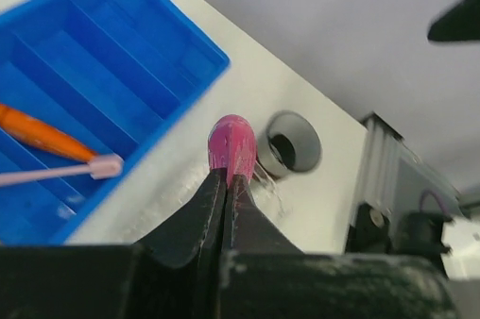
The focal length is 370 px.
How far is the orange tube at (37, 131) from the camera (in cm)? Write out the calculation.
True size ≈ 2.6 cm
Opposite edges: (31, 145), (42, 122)
Size in the image = sqrt((42 - 31)^2 + (145 - 122)^2) = 25 px
Distance = focal length * true size / size in the image = 370 * 2.6 / 25 = 38.5 cm
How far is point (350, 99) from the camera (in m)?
0.754
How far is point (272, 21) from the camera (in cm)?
67.9
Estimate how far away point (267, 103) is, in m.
0.622
